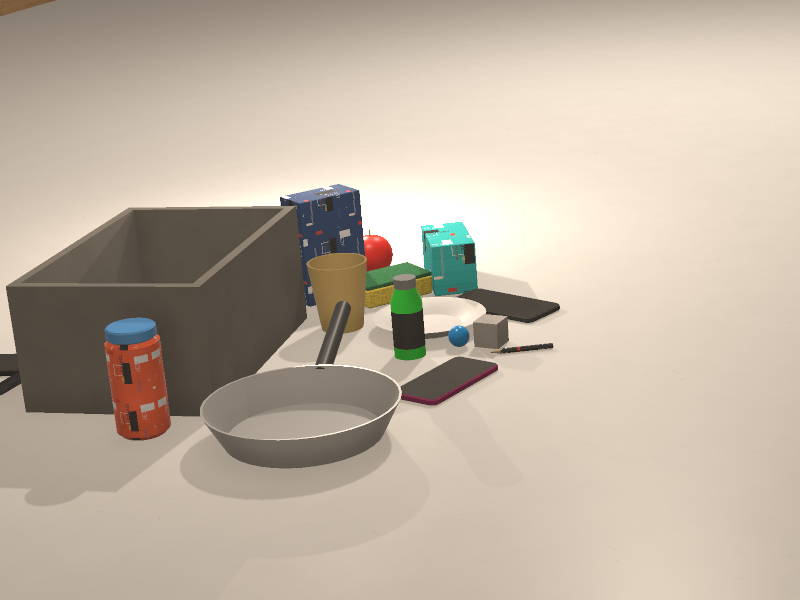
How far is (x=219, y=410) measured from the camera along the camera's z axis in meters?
1.898

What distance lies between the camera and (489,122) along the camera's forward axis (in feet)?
11.661

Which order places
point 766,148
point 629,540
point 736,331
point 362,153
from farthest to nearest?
point 362,153 → point 766,148 → point 736,331 → point 629,540

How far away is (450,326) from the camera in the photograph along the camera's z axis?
2203 mm

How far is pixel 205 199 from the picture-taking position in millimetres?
3058

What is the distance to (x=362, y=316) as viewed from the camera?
2234mm

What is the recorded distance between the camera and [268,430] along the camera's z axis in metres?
1.888

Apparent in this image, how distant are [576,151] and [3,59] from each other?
2587mm

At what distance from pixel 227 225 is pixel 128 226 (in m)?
0.146

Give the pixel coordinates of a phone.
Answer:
(511,305)

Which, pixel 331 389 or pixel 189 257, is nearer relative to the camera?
pixel 331 389

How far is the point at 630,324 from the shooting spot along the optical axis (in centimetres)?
216.5

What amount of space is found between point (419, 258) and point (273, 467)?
2.712 ft

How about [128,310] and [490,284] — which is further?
[490,284]

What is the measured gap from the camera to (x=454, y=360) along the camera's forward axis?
205.8 cm

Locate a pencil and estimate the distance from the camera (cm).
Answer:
(523, 348), 209.1 cm

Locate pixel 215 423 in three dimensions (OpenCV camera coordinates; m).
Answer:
(-0.219, 0.147, 1.870)

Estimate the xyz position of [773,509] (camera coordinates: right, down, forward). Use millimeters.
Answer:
(378, 212, 1592)

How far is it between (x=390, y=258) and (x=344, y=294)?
284 millimetres
